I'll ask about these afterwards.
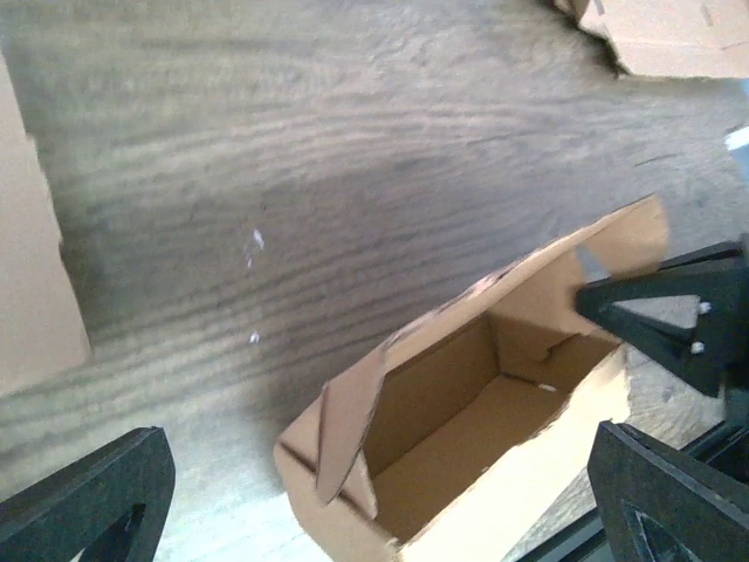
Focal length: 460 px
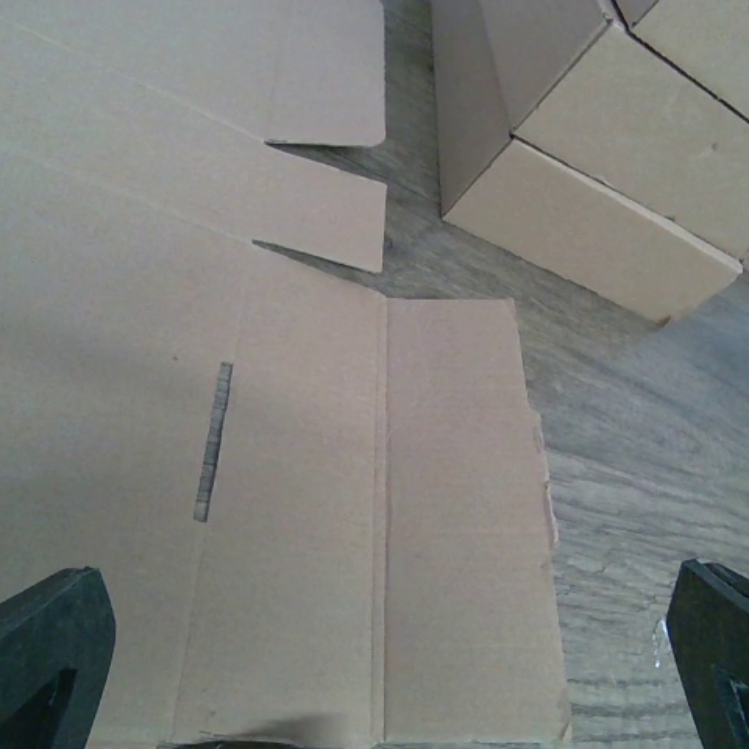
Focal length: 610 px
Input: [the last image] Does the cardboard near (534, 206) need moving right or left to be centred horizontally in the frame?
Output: Left.
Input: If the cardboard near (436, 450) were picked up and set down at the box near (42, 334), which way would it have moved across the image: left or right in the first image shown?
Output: Left.
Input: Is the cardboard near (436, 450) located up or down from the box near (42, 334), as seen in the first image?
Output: Down.
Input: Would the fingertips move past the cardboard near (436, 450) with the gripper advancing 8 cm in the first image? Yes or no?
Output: No.
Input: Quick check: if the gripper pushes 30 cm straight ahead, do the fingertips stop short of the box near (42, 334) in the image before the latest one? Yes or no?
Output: No.
